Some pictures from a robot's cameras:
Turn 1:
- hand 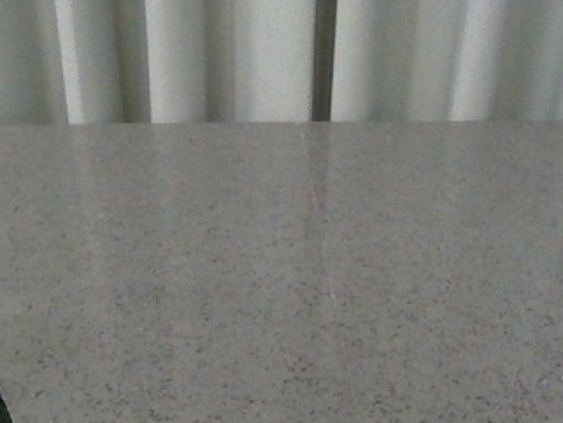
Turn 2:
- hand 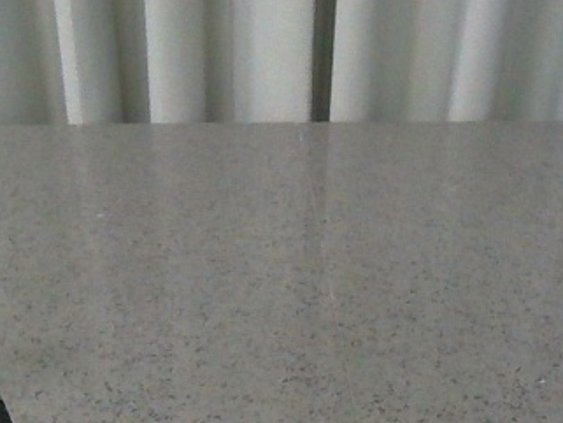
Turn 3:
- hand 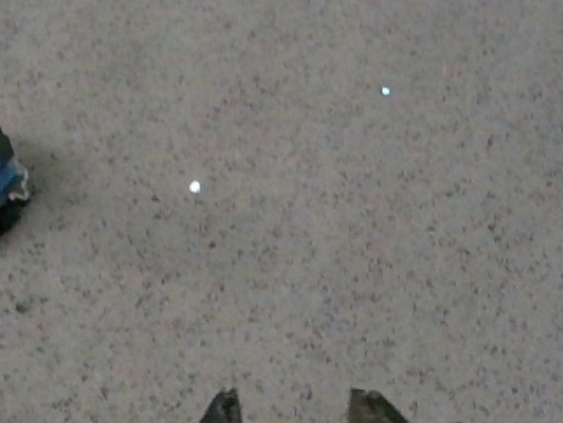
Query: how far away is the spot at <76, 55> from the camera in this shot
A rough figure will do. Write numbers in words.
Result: thirty-two centimetres
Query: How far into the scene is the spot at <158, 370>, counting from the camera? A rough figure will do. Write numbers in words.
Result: twenty-two centimetres
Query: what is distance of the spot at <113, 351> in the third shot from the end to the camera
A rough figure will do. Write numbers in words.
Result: thirty-six centimetres
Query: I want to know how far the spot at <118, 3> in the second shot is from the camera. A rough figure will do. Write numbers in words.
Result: sixty-eight centimetres
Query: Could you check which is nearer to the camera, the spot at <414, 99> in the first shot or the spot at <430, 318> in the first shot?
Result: the spot at <430, 318> in the first shot
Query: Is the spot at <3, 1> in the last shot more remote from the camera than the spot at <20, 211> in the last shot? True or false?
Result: true
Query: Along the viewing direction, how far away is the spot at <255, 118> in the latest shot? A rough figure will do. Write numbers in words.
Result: thirty centimetres
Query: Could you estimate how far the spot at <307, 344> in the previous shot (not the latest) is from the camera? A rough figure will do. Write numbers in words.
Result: thirty-eight centimetres
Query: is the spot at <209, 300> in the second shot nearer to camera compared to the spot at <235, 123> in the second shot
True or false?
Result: true
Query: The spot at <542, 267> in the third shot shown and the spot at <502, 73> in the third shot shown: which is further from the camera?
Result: the spot at <502, 73> in the third shot shown
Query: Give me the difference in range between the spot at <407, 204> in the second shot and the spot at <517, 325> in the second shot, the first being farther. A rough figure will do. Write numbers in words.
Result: fourteen centimetres
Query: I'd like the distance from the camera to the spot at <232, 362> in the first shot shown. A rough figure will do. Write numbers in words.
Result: thirty-six centimetres
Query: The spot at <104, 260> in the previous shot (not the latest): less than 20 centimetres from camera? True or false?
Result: false
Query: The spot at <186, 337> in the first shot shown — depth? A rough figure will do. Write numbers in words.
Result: thirty-eight centimetres
